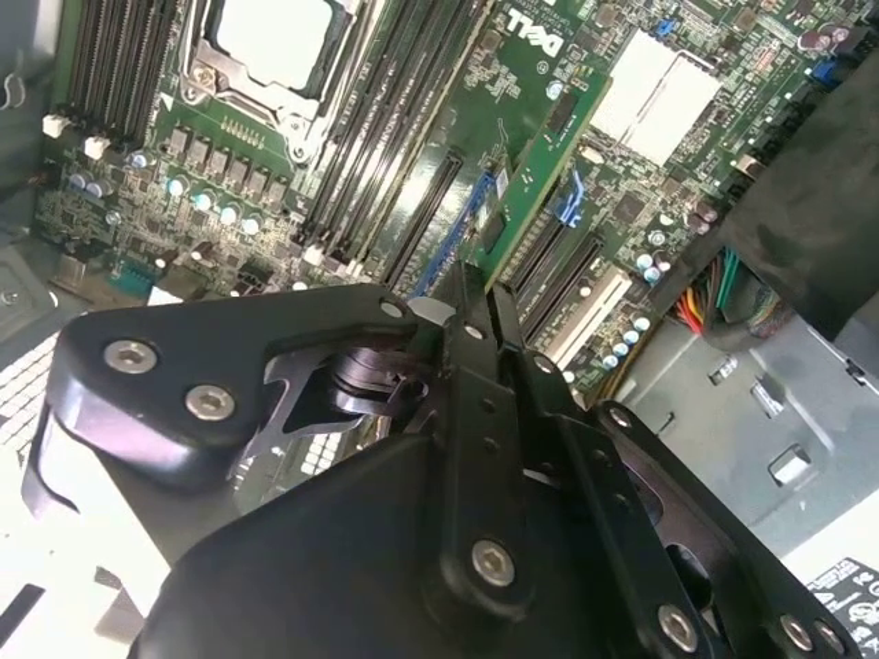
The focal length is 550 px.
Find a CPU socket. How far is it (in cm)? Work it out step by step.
Position in the image: (279, 61)
Endpoints: (180, 81), (348, 81)
Size in pixels = 348 - 180 = 168 px
True size ≈ 8.0 cm
Distance = focal length · true size / size in pixels = 550 · 8.0 / 168 = 26.2 cm
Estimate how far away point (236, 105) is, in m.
0.252
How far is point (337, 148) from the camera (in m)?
0.261
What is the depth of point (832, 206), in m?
0.186
